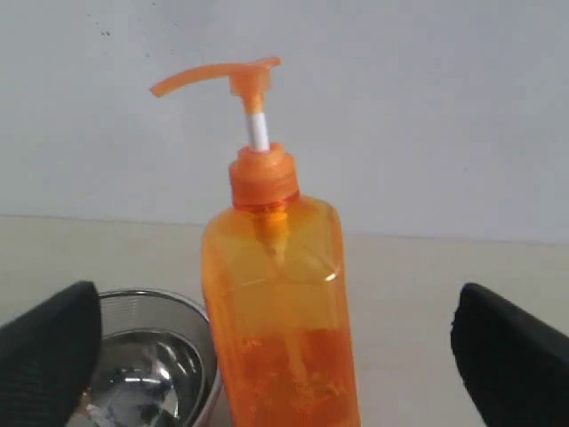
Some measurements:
Tell me the along-axis distance from the gripper's tips to the bottle located at (273, 284). (in inches)

3.1 inches.

